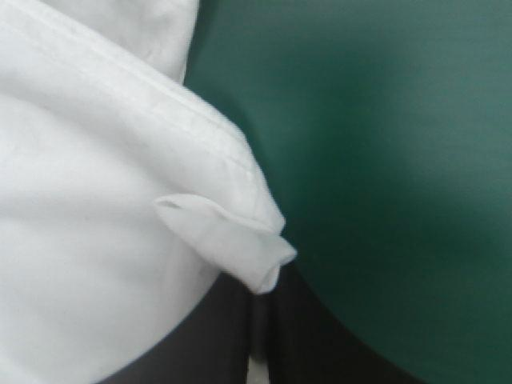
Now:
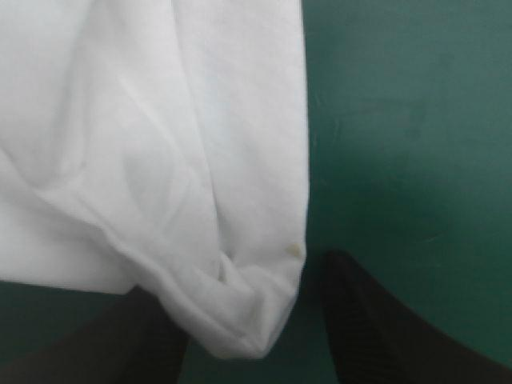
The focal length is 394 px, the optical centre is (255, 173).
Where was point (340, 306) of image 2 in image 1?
on the gripper
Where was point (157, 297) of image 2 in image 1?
on the gripper
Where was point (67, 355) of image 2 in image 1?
on the gripper
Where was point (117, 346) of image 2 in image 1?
on the gripper
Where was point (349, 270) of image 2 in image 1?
on the gripper
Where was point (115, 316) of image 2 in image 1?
on the gripper
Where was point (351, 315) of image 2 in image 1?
on the gripper
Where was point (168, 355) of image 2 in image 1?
on the gripper
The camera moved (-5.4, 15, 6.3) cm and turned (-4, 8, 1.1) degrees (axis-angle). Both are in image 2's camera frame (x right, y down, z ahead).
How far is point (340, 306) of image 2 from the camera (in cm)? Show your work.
Same point in image 1: it moves with the camera, so can't triangulate
Depth: about 10.2 cm
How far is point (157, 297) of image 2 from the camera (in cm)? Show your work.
Same point in image 1: it moves with the camera, so can't triangulate
Depth: about 8.9 cm
